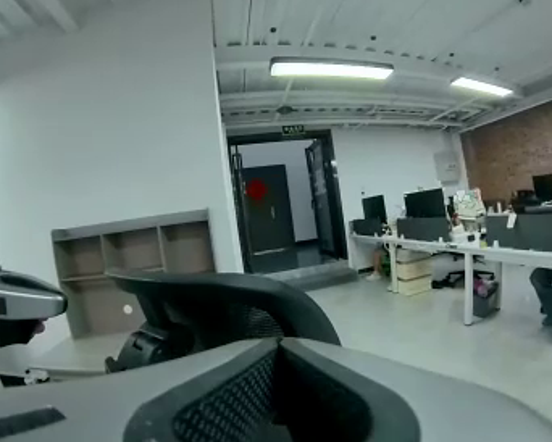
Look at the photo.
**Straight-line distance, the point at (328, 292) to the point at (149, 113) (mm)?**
~3233 millimetres

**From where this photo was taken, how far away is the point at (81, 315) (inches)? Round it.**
~46 inches

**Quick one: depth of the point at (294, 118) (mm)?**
~3896 millimetres

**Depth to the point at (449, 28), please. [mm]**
~1887 millimetres

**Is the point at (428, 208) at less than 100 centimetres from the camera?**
Nope

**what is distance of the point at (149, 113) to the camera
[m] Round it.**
~1.30 metres

